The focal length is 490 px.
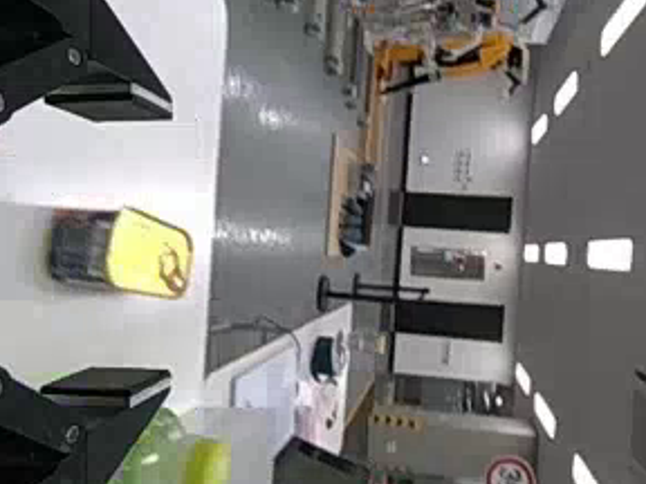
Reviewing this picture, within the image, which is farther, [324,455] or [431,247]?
[431,247]

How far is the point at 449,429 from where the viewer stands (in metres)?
6.924

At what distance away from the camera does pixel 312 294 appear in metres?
4.123

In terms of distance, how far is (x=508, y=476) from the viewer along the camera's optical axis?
4.140m

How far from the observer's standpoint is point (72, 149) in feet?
1.195

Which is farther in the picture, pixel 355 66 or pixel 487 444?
pixel 487 444

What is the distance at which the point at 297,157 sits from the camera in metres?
3.521

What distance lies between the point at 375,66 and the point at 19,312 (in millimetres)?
5675

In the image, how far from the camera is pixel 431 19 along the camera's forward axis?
3.849 meters

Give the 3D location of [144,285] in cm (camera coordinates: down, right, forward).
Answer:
(3.2, -12.7, 36.8)

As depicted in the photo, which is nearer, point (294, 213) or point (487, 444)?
point (294, 213)

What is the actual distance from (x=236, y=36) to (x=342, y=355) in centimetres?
173.2

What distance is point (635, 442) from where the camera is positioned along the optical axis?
11.627ft

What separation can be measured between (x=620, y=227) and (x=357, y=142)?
2.859 m

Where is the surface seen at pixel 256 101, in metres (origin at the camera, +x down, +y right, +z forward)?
(-0.783, -0.358, 2.776)

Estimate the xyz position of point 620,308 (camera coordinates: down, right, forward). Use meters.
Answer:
(0.603, 2.691, 4.084)

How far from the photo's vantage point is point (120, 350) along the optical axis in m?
0.424

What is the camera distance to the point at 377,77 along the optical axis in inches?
219.62

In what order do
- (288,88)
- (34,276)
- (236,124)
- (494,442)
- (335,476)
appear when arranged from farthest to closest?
1. (494,442)
2. (288,88)
3. (236,124)
4. (335,476)
5. (34,276)

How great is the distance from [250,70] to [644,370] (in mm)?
3576

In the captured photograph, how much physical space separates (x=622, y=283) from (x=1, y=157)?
4799 millimetres

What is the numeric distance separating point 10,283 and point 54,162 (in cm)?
8.5

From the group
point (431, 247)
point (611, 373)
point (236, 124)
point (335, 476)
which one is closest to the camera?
point (335, 476)
